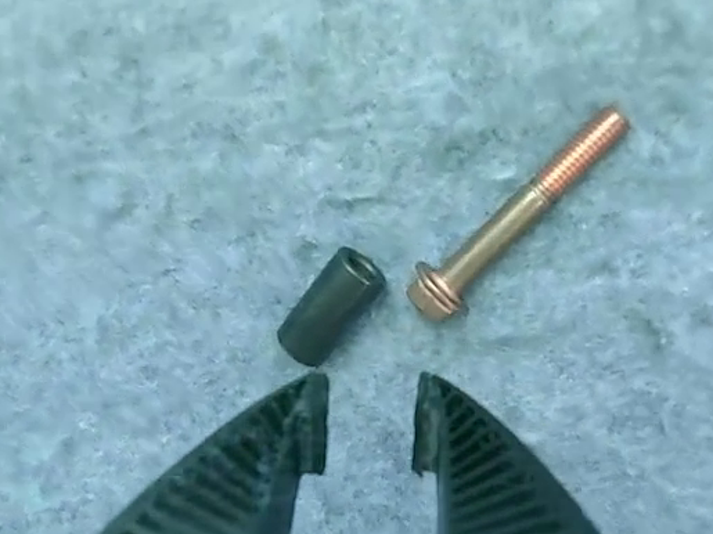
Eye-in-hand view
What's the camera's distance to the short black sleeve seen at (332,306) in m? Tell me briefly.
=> The short black sleeve seen at (332,306) sits about 0.182 m away.
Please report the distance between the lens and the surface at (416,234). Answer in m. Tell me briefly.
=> 0.185 m.
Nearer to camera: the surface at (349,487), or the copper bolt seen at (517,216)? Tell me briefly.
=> The nearer one is the copper bolt seen at (517,216).
